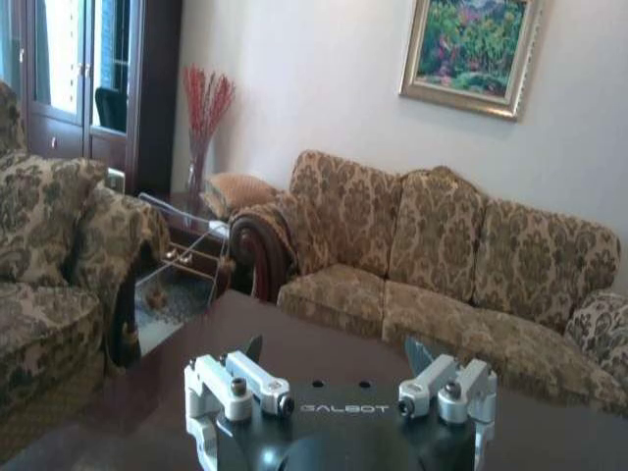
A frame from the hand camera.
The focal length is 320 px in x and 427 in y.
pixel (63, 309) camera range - 0.97 m
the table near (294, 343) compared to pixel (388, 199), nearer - The table near (294, 343)
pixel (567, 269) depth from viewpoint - 1.86 m
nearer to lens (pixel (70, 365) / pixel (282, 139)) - Pixel (70, 365)
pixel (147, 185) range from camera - 2.50 m
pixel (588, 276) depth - 1.85 m
